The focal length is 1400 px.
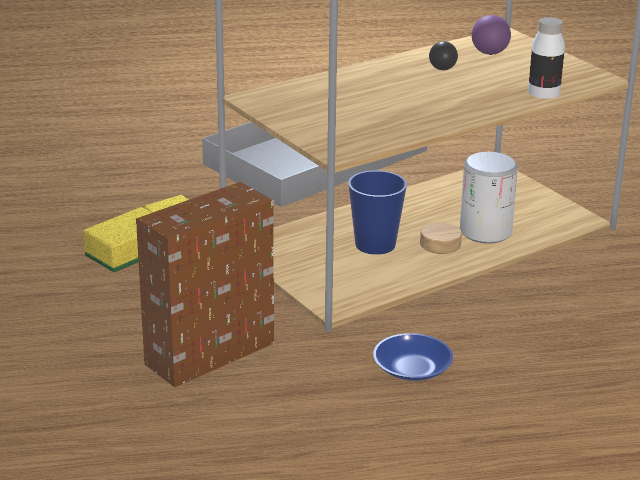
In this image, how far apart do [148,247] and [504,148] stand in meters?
0.83

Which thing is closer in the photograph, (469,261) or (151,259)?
(151,259)

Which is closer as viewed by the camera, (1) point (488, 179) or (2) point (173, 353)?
(2) point (173, 353)

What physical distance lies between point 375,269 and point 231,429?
1.287 feet

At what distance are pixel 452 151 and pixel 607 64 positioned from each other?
1.628 feet

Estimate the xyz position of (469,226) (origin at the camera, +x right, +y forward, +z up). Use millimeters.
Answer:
(208, 1948, 19)

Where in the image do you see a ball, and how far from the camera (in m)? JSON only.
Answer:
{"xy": [491, 34], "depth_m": 1.948}

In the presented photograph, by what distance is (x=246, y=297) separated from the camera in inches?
65.80

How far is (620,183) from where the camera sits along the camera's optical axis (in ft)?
6.47

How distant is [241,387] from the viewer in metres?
1.65

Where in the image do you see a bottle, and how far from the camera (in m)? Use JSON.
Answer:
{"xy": [547, 59], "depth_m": 1.822}

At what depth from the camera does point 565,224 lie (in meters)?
2.00

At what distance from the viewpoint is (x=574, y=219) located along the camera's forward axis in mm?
2018

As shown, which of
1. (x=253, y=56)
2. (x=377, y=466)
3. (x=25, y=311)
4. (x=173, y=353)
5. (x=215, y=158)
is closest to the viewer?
(x=377, y=466)

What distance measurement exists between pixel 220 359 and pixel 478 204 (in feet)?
1.50

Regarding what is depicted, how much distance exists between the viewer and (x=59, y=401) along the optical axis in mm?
1623

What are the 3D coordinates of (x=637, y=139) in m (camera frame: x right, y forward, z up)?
(0.517, 2.282, 0.164)

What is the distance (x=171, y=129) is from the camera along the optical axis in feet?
7.53

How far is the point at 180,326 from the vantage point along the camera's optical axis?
5.306ft
